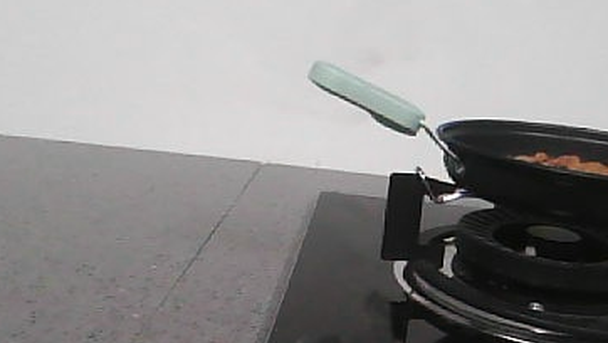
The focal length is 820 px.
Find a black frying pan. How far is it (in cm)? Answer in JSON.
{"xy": [497, 177], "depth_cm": 40.5}
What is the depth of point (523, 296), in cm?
42.6
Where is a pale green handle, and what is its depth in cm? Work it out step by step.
Pixel: (388, 110)
Endpoints: (309, 70), (420, 126)
Apparent size = sqrt((420 - 309)^2 + (126 - 70)^2) = 124 px
Physical size: about 6.3 cm
Depth = focal length * physical size / apparent size = 820 * 6.3 / 124 = 41.7 cm
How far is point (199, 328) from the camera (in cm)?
39.7
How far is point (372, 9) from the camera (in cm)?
70.2
